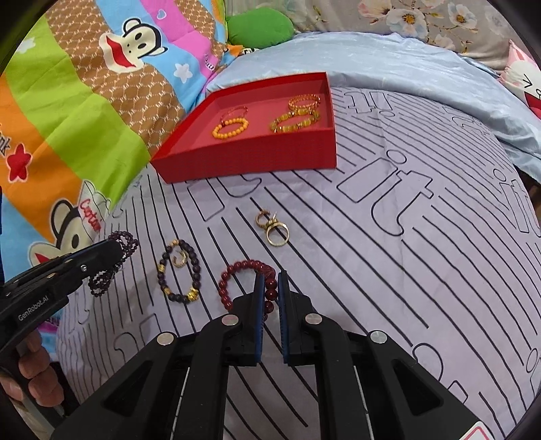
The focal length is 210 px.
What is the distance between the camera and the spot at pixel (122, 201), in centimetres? 30.3 centimetres
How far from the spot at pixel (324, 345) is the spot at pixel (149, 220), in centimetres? 26.9 centimetres
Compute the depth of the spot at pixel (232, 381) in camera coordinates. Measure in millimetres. 125 millimetres
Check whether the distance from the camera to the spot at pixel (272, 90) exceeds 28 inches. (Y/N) N
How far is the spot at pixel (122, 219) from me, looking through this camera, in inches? 10.8 inches
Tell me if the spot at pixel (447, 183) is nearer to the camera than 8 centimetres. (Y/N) N
